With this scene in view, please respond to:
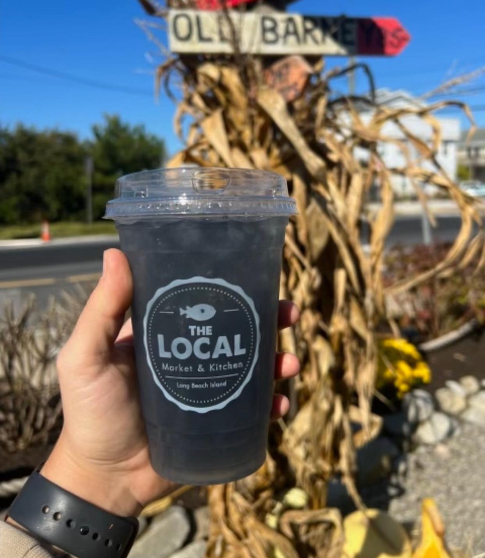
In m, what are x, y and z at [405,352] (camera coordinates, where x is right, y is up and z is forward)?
(1.17, -0.53, 4.40)

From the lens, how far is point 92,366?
4.76 ft

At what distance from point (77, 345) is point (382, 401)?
304cm

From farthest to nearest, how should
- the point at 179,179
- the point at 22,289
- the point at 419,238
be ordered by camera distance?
the point at 419,238 → the point at 22,289 → the point at 179,179

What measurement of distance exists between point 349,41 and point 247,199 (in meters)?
1.91

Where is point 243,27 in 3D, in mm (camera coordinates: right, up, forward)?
(6, 1053, 2570)

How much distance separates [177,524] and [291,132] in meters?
1.83

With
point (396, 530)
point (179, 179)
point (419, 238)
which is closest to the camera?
point (179, 179)

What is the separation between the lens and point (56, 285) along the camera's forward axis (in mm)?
9992

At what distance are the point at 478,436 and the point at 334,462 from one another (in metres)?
1.88

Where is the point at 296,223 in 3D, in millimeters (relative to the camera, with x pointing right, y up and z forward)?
(203, 206, 2285)

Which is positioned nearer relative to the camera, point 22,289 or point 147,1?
point 147,1

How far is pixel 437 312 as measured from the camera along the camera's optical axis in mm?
5512

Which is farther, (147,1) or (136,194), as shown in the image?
(147,1)

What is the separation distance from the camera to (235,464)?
1312mm

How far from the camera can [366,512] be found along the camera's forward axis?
2.56 meters

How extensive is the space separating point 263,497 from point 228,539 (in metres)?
0.21

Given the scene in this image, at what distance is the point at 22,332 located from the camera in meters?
3.43

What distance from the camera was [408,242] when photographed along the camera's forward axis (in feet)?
50.2

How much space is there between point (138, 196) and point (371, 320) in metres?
1.40

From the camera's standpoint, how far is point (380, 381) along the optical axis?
3.92 metres

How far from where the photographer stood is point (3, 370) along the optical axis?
3447 millimetres

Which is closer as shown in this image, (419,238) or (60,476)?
(60,476)
